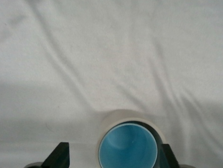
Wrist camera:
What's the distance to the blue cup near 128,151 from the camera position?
The camera is 11.8 in from the blue cup near 128,151.

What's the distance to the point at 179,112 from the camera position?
The camera is 12.7 in from the point at 179,112.

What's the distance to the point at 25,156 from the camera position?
The camera is 12.2 in from the point at 25,156.

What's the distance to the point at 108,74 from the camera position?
The camera is 12.3 in from the point at 108,74.

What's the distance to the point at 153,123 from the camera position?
The camera is 12.6 in from the point at 153,123.

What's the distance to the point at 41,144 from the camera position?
The camera is 12.3 in from the point at 41,144.

